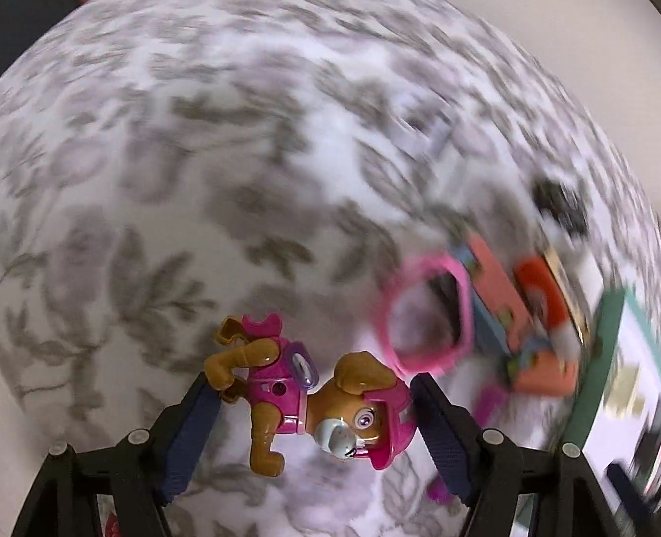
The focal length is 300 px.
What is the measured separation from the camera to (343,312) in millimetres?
157

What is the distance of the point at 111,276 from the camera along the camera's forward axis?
0.141 meters

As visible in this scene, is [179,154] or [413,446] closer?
[413,446]

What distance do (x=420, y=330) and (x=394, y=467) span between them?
0.081 m

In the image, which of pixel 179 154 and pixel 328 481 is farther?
pixel 179 154

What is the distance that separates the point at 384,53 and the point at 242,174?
0.581 feet

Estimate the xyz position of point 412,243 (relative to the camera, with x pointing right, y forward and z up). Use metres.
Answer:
(0.049, 0.174, 0.015)

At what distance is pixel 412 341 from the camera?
0.160 metres

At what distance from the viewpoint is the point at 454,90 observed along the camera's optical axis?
222 mm

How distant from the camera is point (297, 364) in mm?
96

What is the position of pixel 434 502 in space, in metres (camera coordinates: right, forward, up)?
(0.068, 0.137, -0.142)

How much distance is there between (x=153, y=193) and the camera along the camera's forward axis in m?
0.157

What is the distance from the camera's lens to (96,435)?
115 mm

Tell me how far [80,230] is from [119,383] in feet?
0.330

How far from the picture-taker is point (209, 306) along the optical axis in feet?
0.482

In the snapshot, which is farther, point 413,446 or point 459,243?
point 459,243

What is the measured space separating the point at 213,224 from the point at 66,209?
4.62 inches

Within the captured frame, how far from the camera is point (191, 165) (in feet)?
0.541

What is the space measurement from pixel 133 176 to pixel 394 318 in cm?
18.3

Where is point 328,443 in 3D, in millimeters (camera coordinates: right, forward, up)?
(0, 90, -59)

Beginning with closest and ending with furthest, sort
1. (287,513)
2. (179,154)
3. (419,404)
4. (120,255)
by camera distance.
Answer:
(419,404) < (287,513) < (120,255) < (179,154)

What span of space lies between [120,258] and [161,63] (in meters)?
0.180

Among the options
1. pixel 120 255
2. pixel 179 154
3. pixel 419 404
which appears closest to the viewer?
pixel 419 404
